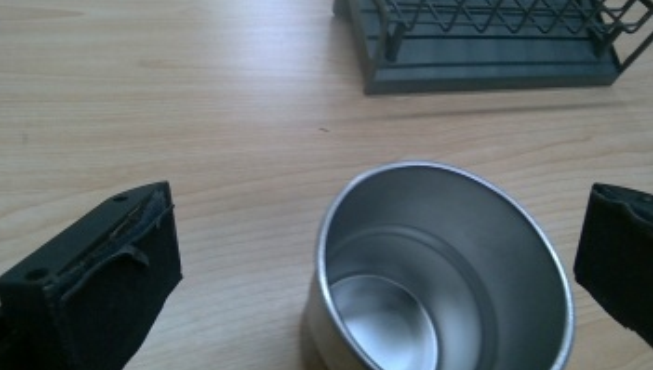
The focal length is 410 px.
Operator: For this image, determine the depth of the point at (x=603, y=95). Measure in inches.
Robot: The depth is 13.0in.
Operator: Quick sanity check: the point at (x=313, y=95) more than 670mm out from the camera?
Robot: no
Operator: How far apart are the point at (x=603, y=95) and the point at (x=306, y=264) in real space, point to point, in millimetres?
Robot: approx 296mm
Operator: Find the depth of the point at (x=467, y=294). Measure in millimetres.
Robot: Estimated at 166mm.
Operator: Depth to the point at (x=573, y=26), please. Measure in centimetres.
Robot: 33.0cm from the camera.
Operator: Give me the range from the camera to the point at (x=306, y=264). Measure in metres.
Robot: It's 0.200m away.
